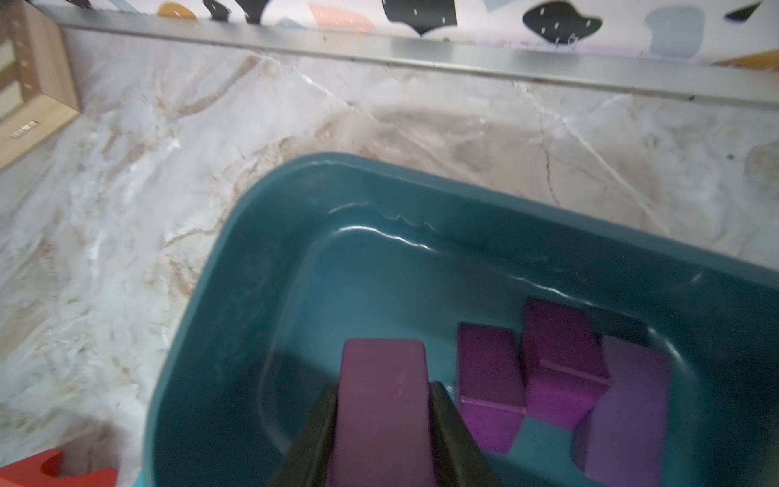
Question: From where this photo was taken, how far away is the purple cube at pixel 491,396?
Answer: 0.12 m.

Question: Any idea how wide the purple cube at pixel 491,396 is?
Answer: 0.03 m.

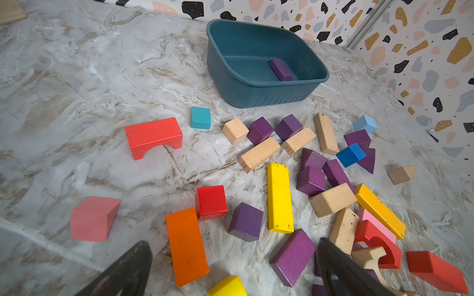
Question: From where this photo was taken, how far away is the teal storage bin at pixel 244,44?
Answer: 0.36 m.

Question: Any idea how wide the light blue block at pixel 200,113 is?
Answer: 0.03 m.

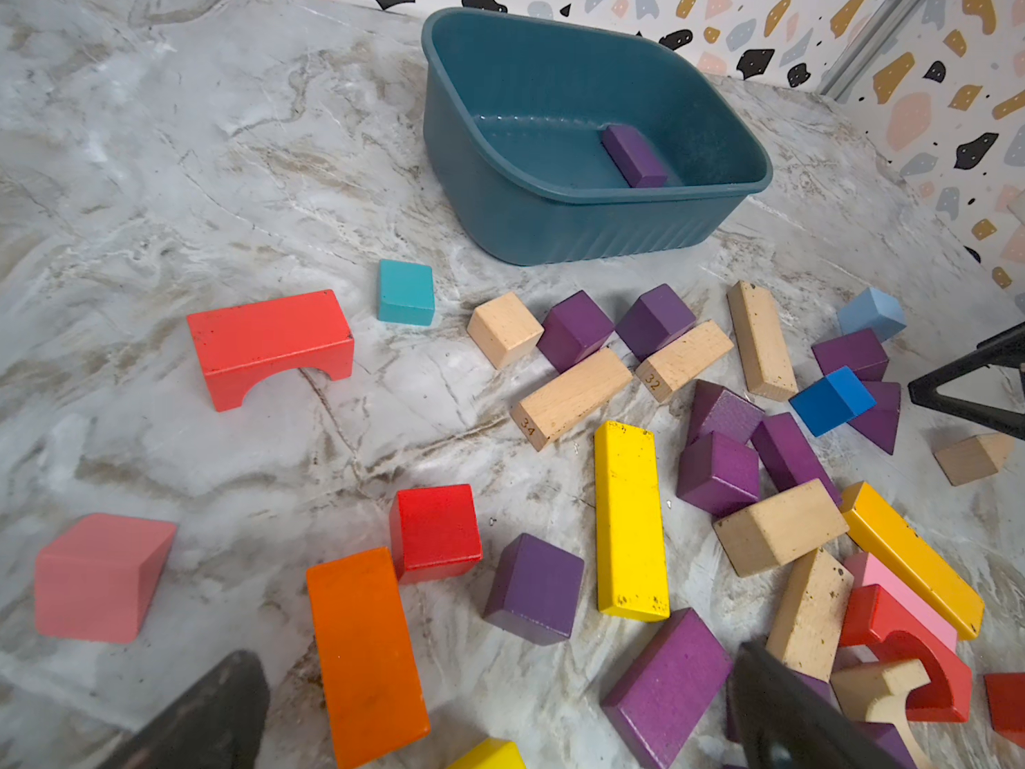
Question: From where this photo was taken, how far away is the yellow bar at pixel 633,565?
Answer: 0.21 m.

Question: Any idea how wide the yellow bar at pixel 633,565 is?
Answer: 0.03 m.

